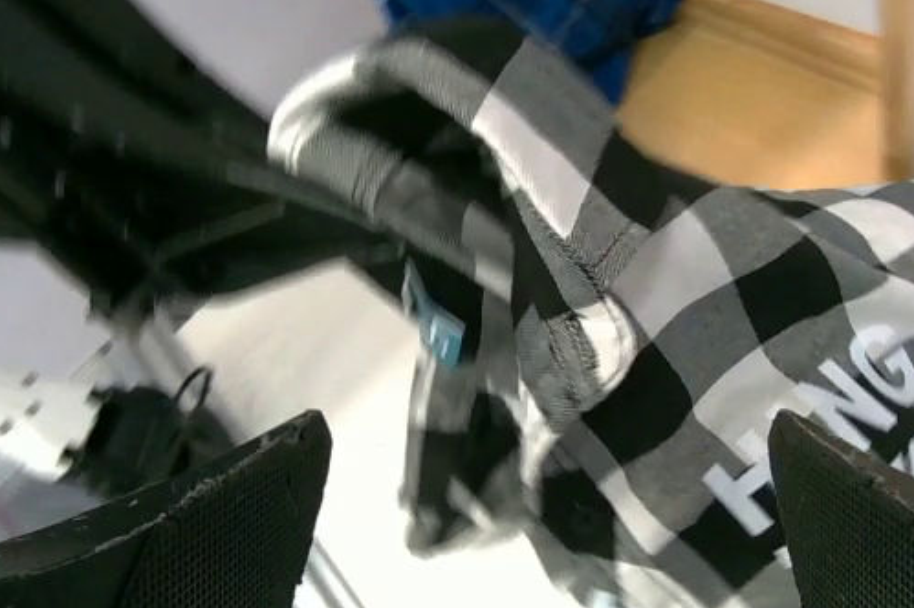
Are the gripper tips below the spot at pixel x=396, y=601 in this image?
no
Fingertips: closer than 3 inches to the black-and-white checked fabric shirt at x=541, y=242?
yes
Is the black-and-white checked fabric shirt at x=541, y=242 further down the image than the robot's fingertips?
no
